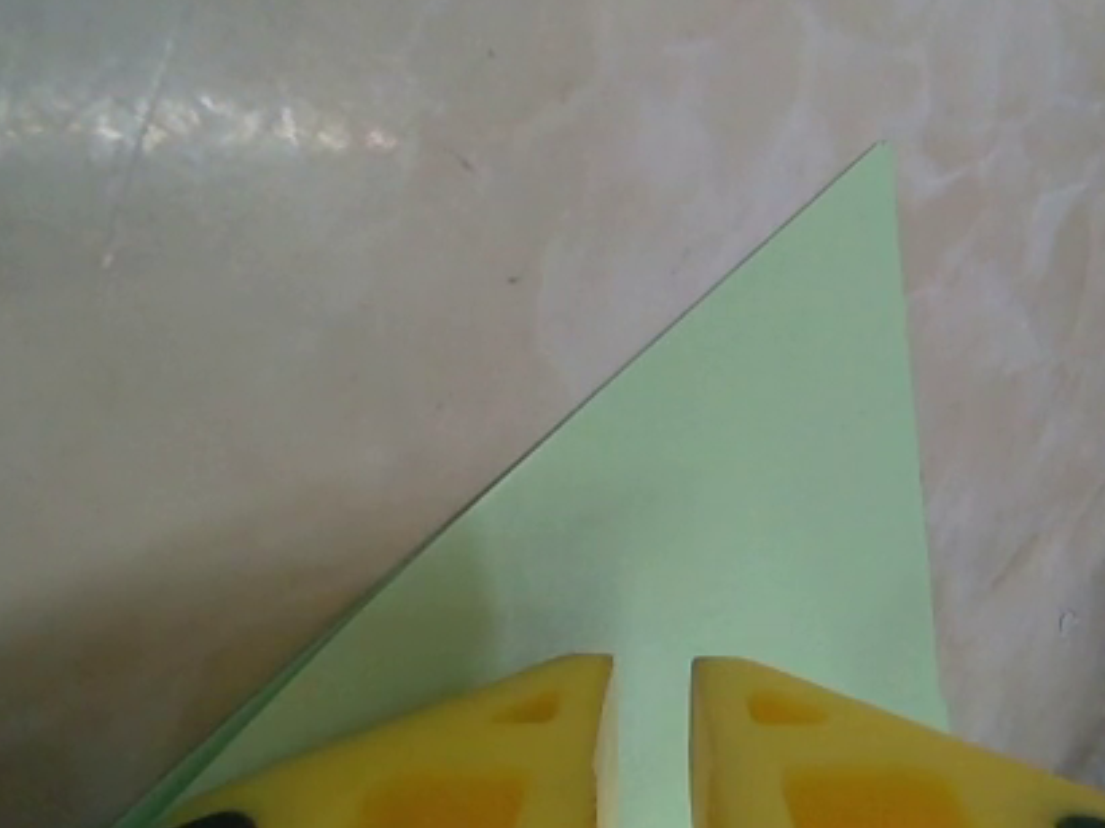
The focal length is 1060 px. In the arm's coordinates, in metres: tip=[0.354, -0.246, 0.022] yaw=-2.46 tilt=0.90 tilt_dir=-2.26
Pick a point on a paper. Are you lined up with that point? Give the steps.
Paper: pixel (740, 474)
Spot straight below the gripper: (591, 674)
Gap right in the image ≈ 0.021 m
Gap up in the image ≈ 0.012 m
Image right, in the arm's axes = (cos(yaw), sin(yaw)) = (cos(-2.46), sin(-2.46)) = (-0.777, -0.630)
Image up, in the arm's axes = (-sin(yaw), cos(yaw)) = (0.630, -0.777)
Move = gap right × image right + gap up × image up = 0.021 × (-0.777, -0.630) + 0.012 × (0.630, -0.777) = (-0.009, -0.023) m
Goal = tip + move = (0.354, -0.246) + (-0.009, -0.023) = (0.345, -0.269) m
Distance to move = √((-0.009)² + (-0.023)²) = 0.025 m
Lined up (within 0.02 m)? 0.025 ≥ 0.02, so no
